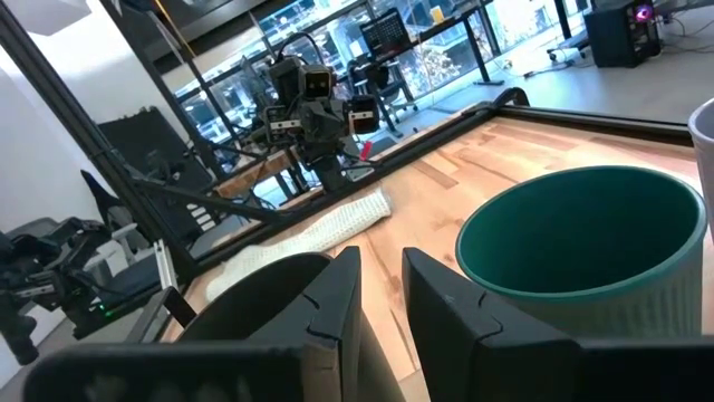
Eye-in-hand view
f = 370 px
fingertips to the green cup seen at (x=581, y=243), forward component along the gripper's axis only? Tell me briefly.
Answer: Roughly 5.7 cm ahead of the tips.
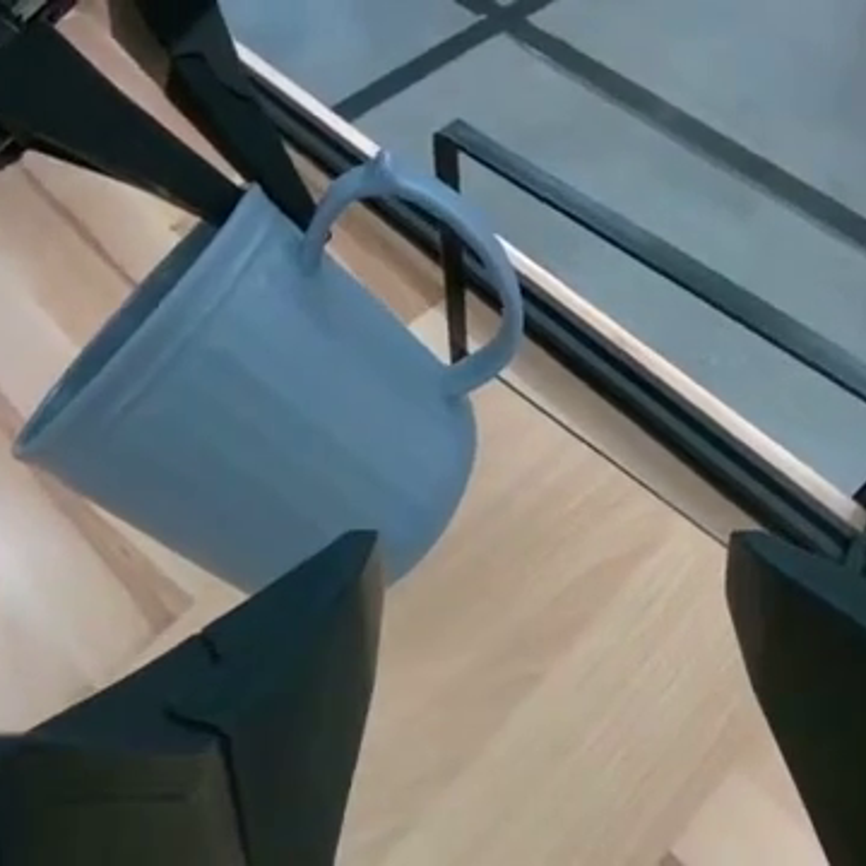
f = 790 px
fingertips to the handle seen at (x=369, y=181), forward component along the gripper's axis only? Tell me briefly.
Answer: Roughly 8.1 cm ahead of the tips.
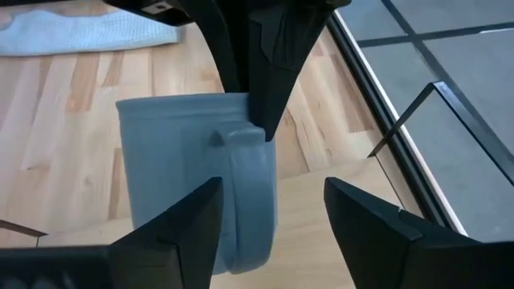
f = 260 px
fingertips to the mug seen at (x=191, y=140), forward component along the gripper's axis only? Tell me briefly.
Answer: Roughly 0.9 cm ahead of the tips.
